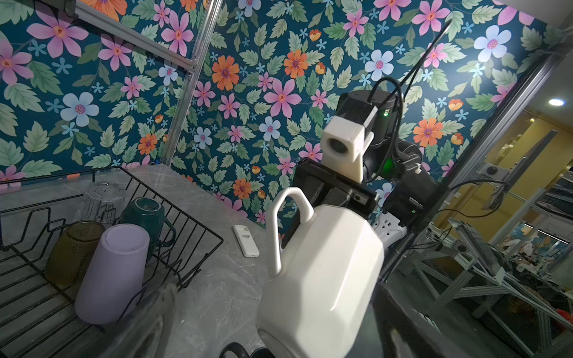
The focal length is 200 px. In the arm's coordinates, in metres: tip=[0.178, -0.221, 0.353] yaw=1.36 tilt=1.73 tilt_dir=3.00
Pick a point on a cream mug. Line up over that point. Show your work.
Cream mug: at (325, 279)
Spot straight below the gripper: below the picture
Error right in the picture: about 0.046 m
Error up in the picture: about 0.044 m
Picture right, in the arm's axes = (cos(yaw), sin(yaw)) = (cos(1.36), sin(1.36)) = (0.209, 0.978)
Picture up, in the arm's axes = (-sin(yaw), cos(yaw)) = (-0.978, 0.209)
Move = error right * picture right + error up * picture up = 0.046 * (0.209, 0.978) + 0.044 * (-0.978, 0.209) = (-0.033, 0.054) m
Target = tip + move = (0.178, -0.221) + (-0.033, 0.054) = (0.145, -0.167) m
Distance to move = sqrt((-0.033)^2 + 0.054^2) = 0.063 m
Lined up already (within 0.02 m)? 0.063 >= 0.02, so no
